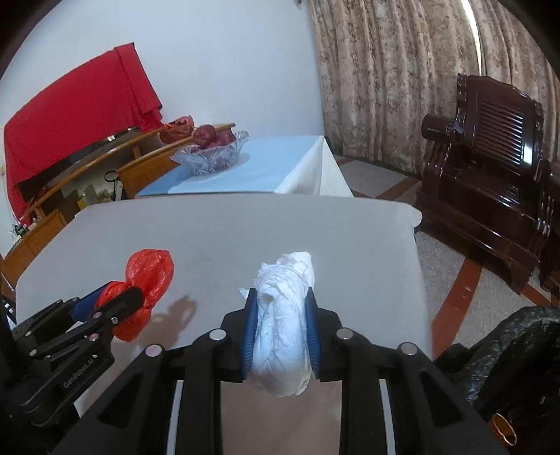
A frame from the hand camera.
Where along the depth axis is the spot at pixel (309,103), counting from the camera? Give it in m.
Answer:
Measured from the camera, the spot at pixel (309,103) is 2.036m away.
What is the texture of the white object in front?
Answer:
It looks crumpled and wrinkled.
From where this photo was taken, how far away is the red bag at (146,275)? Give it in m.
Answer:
From the lens, the red bag at (146,275) is about 0.147m away.
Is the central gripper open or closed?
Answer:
Closed on an object
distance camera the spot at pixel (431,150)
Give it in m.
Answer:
The depth at the spot at pixel (431,150) is 0.833m.
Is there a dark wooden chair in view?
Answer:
Yes, there is a dark wooden chair on the right.
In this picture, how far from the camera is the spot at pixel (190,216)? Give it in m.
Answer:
In this image, the depth of the spot at pixel (190,216) is roughly 0.414m.
